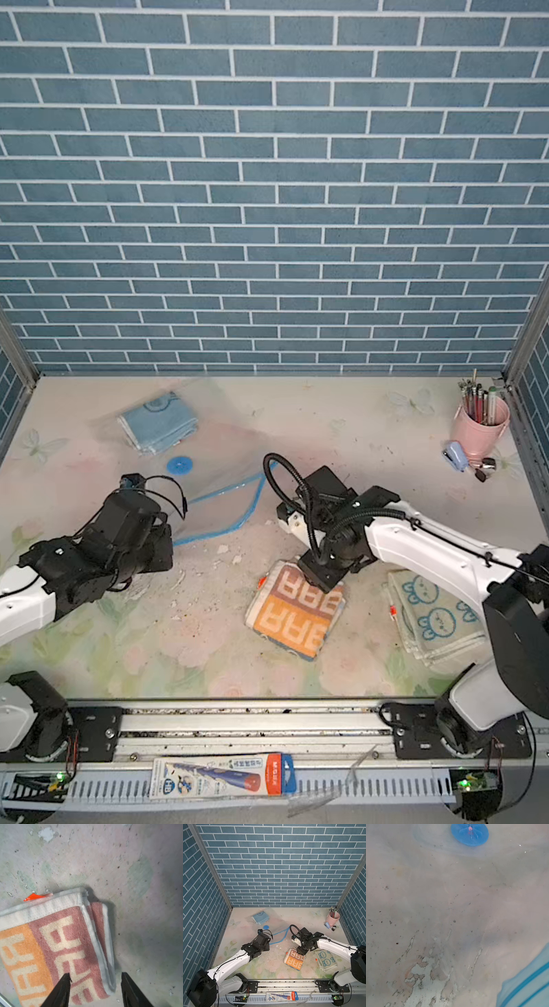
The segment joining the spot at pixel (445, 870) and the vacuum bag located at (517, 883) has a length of 4.0 in.
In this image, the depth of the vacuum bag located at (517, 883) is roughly 8.5 in.
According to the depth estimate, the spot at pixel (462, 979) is 7.3 in from the camera.
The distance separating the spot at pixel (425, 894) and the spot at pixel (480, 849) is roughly 3.9 in.
